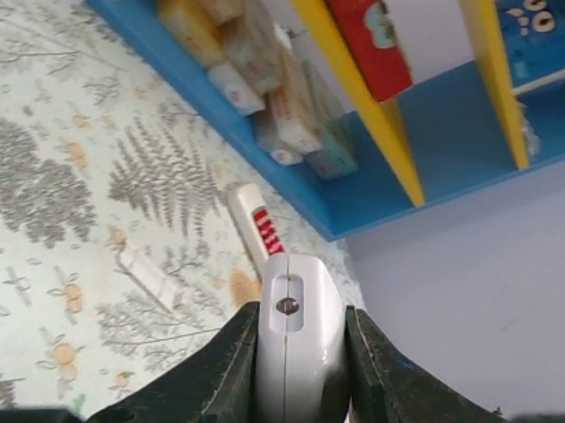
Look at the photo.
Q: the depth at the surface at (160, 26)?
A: 0.490 meters
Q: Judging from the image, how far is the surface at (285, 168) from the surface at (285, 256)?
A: 0.528 meters
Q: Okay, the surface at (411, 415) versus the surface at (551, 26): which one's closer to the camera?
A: the surface at (411, 415)
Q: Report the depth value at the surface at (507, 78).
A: 0.530 meters
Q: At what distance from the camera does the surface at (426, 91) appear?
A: 0.781 meters
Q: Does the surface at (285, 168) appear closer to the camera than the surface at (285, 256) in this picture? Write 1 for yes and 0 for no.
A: 0
